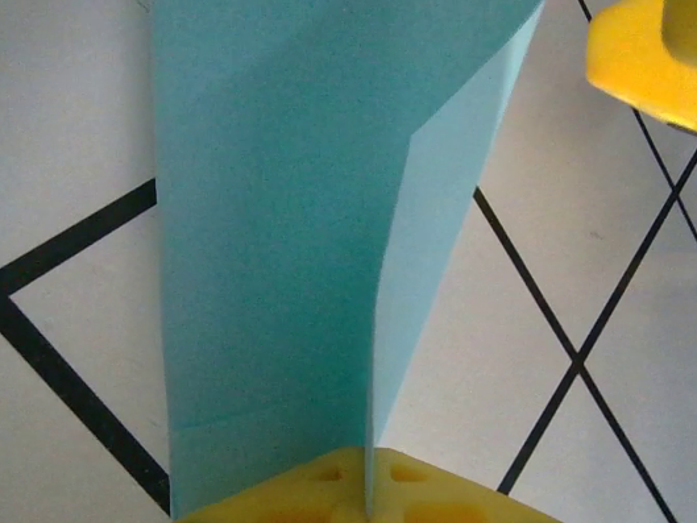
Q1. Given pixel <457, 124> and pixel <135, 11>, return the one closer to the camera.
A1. pixel <135, 11>

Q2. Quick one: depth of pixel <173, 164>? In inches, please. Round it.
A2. ~4 inches

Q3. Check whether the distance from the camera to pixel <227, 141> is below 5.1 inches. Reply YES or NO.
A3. YES

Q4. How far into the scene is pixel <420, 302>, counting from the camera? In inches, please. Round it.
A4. ~5 inches

